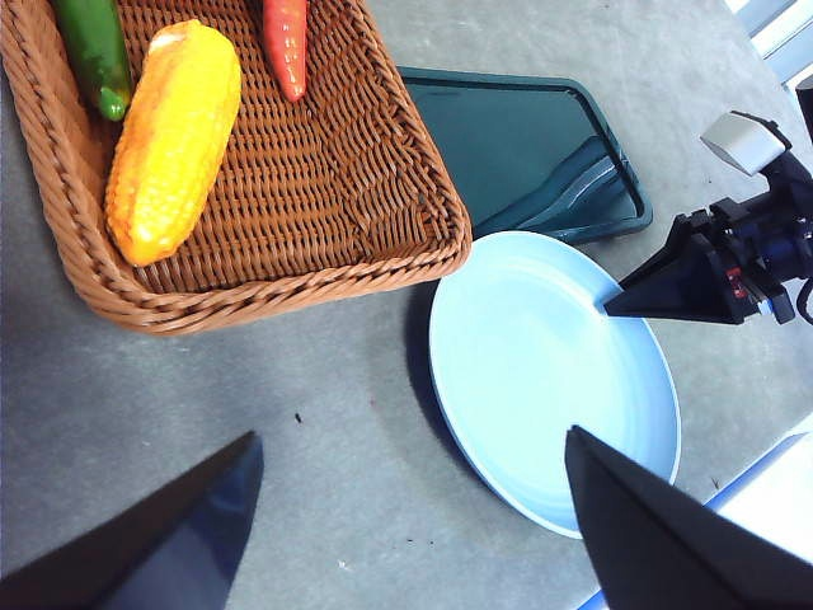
<question>If the photo were rotated a quarter turn clockwise, would the corn end up nearer the top or bottom?</question>
<answer>top</answer>
<question>To centre the corn, which direction would be productive to pan, right or left?</question>
<answer>left</answer>
